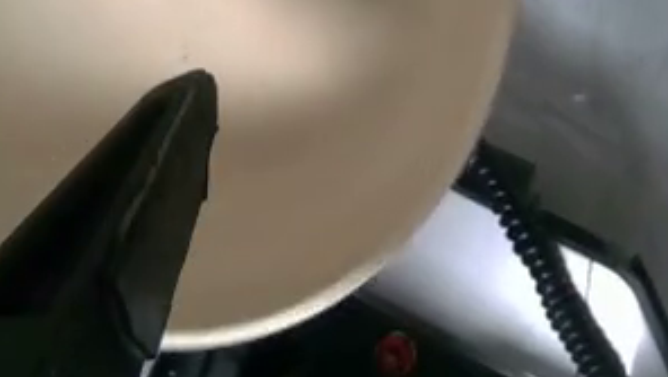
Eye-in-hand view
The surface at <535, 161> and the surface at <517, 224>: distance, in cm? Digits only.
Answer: 26.8
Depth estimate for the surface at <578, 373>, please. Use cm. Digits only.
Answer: 48.9
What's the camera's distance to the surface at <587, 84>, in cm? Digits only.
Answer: 68.6
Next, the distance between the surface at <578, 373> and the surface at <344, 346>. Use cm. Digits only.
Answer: 17.0
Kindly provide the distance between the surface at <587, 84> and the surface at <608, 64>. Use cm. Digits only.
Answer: 2.8
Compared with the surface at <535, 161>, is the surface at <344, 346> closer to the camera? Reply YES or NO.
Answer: YES.
